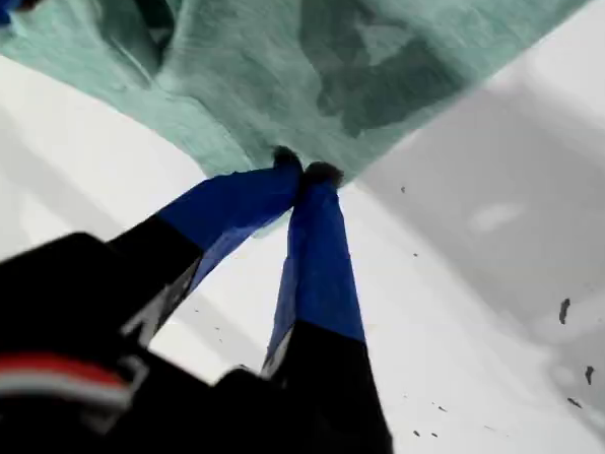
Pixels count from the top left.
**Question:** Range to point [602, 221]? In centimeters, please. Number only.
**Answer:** 15.3

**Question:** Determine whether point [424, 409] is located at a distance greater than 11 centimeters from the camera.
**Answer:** yes

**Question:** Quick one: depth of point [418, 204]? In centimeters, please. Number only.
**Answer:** 17.4

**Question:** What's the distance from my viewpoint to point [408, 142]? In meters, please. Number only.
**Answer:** 0.164

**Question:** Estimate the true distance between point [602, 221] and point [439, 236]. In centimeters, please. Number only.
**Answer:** 4.9

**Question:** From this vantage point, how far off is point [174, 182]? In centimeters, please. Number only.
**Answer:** 22.6

